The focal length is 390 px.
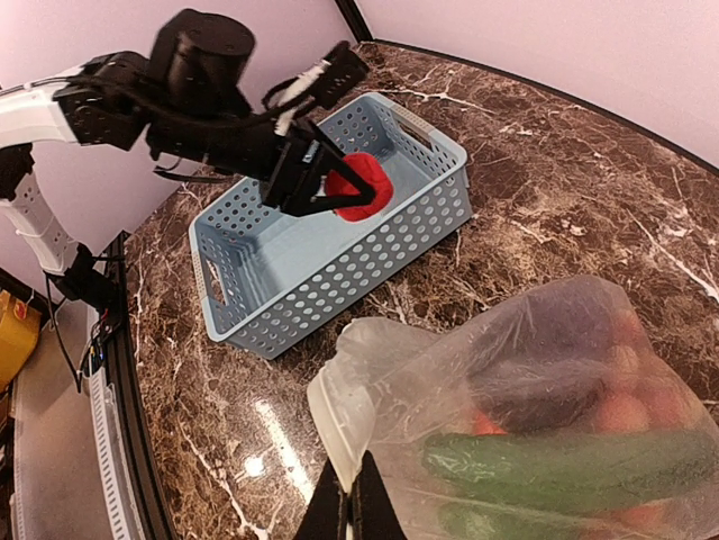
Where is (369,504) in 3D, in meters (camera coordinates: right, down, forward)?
(0.004, 0.046, 0.067)

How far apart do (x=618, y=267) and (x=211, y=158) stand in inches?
14.46

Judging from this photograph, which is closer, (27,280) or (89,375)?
(89,375)

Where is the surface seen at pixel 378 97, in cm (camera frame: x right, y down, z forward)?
(3.5, -21.1, 43.7)

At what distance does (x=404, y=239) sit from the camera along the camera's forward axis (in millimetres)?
361

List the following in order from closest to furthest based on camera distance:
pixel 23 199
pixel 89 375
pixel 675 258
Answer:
pixel 675 258 < pixel 23 199 < pixel 89 375

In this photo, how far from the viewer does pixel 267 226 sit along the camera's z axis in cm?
51.9

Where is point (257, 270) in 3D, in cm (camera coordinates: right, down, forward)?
(-11.8, 0.0, 48.9)

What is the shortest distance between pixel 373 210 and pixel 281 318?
137 mm

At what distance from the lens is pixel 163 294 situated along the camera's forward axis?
1.866ft

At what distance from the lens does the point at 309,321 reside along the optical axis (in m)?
0.381

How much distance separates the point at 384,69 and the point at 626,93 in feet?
1.401

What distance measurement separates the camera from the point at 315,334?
1.310ft

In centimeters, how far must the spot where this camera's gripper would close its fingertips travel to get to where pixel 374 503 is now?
2.7

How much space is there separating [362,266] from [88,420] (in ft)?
1.708

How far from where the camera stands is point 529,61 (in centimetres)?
45.6

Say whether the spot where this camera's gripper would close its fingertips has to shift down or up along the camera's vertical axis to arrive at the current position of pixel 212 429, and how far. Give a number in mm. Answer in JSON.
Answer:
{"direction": "down", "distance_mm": 126}

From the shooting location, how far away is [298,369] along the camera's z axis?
38.5cm

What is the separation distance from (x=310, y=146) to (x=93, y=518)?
56.9 centimetres

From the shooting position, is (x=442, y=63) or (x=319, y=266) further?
(x=442, y=63)

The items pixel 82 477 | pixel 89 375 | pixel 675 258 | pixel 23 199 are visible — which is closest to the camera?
pixel 675 258

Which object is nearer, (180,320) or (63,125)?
(63,125)

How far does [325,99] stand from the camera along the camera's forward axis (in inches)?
11.66

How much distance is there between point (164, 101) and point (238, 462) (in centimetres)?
34.4

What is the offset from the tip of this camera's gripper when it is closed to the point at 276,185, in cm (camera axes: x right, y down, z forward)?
(-5.9, -12.1, 21.0)

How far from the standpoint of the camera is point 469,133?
18.00 inches

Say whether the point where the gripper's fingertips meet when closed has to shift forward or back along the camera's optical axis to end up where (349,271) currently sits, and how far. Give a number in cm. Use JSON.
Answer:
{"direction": "forward", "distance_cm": 26.5}
